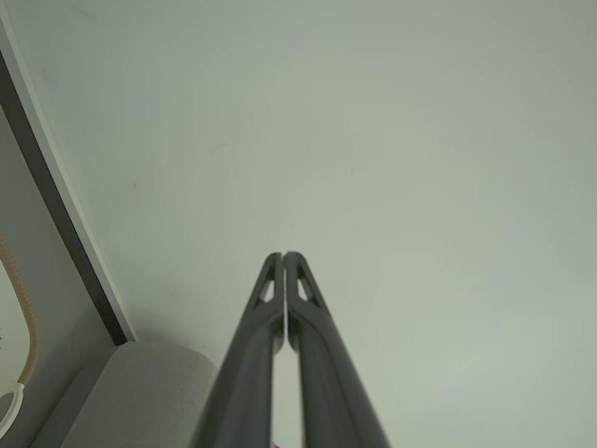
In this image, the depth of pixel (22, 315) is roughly 0.374 metres.
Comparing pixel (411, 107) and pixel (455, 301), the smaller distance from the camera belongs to pixel (411, 107).
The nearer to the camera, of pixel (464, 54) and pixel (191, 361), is pixel (464, 54).
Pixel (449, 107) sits 0.520 metres from the camera.
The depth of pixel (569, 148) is 0.552 metres.
